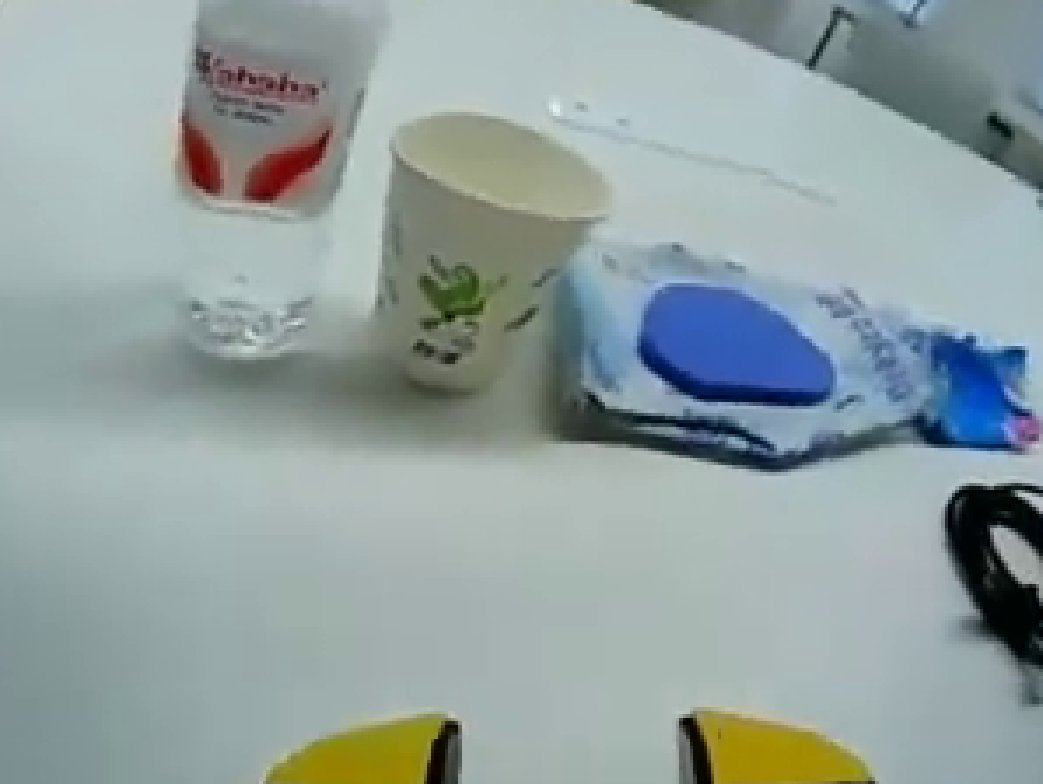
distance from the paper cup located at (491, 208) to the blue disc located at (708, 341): 15.2 cm.
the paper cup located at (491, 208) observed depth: 20.6 cm.
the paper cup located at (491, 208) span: 9.7 cm.
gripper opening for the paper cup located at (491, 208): 5.9 cm.
